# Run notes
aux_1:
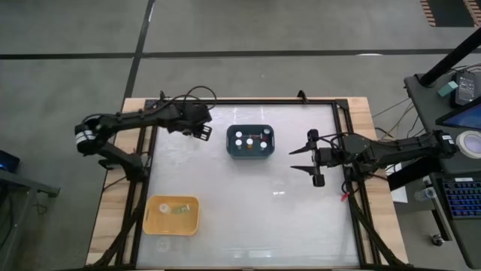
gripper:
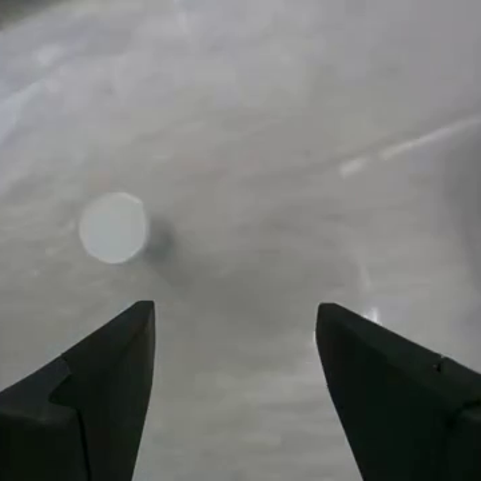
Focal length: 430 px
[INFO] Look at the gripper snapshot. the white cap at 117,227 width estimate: 2.7 cm
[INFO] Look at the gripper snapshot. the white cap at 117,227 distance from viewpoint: 16.3 cm
